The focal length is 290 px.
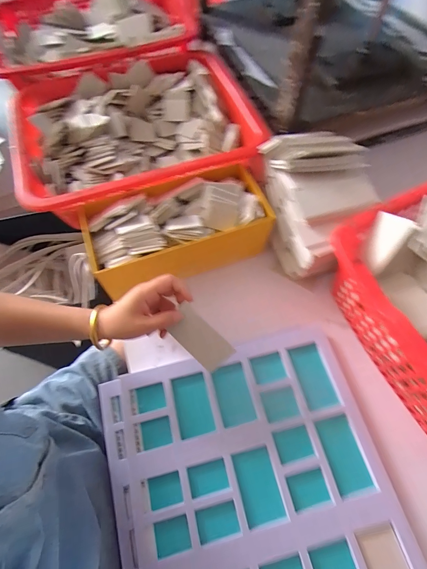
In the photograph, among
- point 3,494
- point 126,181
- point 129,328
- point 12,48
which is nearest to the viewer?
point 3,494

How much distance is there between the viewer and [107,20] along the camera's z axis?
2.434 ft

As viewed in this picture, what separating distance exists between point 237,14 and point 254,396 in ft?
3.413

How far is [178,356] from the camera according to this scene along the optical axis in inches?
19.98

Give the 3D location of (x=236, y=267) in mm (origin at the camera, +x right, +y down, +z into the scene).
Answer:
(50, -38, 646)

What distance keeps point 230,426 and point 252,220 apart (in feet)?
1.066

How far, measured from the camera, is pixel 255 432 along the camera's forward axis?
43.2cm

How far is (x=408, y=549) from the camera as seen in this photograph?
1.283ft

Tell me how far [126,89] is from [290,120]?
1.184 feet

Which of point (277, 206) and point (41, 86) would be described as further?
point (41, 86)

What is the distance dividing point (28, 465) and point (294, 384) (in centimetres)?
36.2

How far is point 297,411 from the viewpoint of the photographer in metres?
0.446

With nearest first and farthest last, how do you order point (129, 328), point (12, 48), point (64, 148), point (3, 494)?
point (3, 494)
point (129, 328)
point (64, 148)
point (12, 48)

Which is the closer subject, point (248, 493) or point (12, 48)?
point (248, 493)

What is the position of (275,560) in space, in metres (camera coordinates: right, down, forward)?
(0.077, 0.348, 0.374)

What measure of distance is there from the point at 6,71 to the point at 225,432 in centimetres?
84.4

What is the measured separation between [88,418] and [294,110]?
673 mm

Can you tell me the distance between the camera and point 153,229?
47.9cm

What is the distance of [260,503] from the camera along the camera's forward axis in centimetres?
40.2

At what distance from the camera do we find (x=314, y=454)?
0.427 m

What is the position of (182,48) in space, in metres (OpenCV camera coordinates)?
(-0.070, -0.537, 0.655)

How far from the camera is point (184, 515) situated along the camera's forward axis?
1.285 ft

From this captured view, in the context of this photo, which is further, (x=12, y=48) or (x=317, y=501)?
(x=12, y=48)
